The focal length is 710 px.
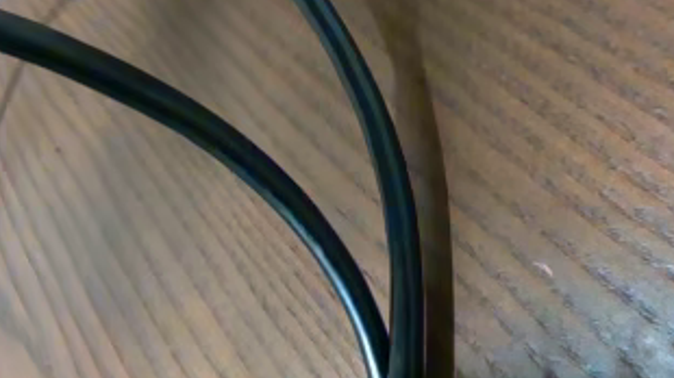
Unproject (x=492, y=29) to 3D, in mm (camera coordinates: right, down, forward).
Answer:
(21, -22, 97)

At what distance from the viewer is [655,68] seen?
81 mm

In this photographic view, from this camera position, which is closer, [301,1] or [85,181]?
[301,1]

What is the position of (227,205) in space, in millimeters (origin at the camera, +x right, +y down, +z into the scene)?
(-20, 3, 132)

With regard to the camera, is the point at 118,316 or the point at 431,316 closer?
the point at 431,316

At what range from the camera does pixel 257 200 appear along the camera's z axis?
0.415ft

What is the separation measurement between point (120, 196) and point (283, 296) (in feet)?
0.189

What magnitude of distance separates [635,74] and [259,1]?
7.4 centimetres

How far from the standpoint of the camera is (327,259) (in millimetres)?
104

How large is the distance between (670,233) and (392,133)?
0.041 metres

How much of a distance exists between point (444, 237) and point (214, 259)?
0.170 ft

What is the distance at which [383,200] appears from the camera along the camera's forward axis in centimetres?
10.0

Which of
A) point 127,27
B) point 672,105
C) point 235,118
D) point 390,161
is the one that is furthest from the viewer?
point 127,27

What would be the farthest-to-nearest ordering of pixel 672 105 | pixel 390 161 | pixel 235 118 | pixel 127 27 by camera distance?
pixel 127 27 → pixel 235 118 → pixel 390 161 → pixel 672 105

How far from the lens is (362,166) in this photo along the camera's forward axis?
110 millimetres

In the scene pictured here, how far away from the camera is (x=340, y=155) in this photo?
0.114 meters

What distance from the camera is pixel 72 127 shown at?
178mm

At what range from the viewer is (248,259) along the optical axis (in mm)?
126

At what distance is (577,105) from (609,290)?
0.92 inches

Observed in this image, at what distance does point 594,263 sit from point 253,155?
51 mm

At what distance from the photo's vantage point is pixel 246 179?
107 mm

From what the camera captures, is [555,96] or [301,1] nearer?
[555,96]

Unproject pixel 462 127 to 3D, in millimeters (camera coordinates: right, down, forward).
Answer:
(18, -8, 98)
